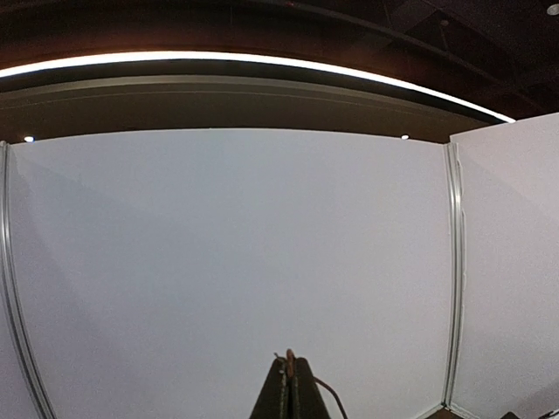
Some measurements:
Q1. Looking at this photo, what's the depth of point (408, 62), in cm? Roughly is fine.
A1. ~282 cm

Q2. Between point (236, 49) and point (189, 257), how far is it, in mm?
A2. ~2157 mm

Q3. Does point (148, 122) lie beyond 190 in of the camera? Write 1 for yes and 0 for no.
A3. 0

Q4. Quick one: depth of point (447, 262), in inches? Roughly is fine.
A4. ~34 in

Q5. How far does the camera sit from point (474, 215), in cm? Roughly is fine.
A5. ~80 cm

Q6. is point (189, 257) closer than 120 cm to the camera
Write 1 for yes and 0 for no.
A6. 1

